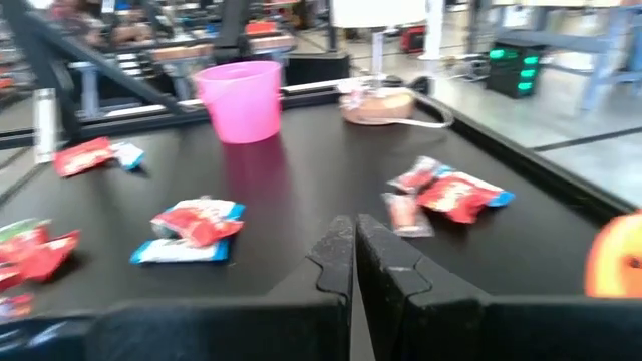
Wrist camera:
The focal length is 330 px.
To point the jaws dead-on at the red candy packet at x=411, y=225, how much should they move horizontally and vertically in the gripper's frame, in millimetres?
87 millimetres to the right, 112 millimetres down

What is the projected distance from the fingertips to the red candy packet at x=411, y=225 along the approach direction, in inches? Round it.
8 inches

